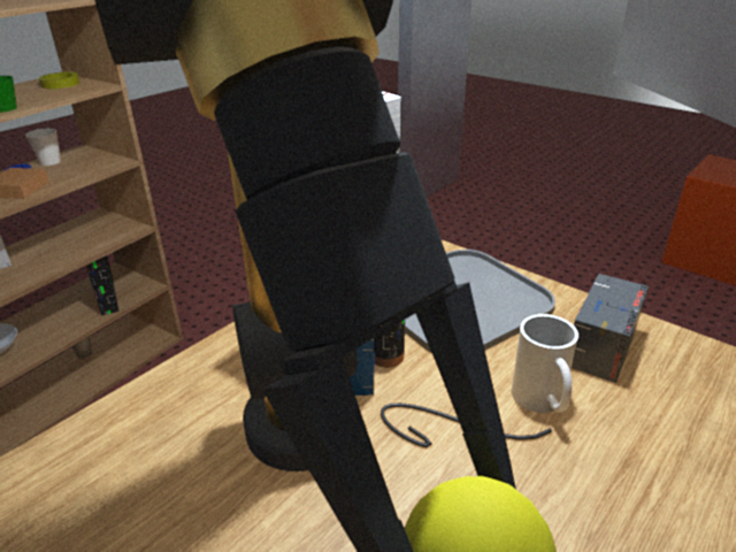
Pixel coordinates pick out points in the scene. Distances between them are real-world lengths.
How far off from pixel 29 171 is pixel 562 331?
5.218 ft

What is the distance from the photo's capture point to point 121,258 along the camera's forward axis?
2.203 m

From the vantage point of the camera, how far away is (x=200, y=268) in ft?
8.823

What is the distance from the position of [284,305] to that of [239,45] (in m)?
0.095

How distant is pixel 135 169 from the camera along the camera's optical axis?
188.8cm

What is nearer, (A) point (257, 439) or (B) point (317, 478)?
(B) point (317, 478)

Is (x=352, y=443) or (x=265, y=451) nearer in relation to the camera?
(x=352, y=443)

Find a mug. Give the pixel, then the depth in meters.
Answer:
(544,363), 0.688 meters

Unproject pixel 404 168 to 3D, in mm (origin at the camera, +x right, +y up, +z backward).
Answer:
(15, 45, -246)

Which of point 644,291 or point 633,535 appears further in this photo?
point 644,291

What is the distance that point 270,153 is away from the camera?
216mm

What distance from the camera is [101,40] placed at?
5.538 ft

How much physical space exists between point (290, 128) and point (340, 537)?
19.26 inches

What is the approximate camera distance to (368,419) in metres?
0.723

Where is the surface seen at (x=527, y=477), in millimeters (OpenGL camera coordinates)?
(175, -222, -646)

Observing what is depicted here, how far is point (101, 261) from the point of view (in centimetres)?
186.6

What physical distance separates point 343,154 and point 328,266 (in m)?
0.041

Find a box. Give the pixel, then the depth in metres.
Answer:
(607, 326), 0.746 metres

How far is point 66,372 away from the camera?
6.800 feet
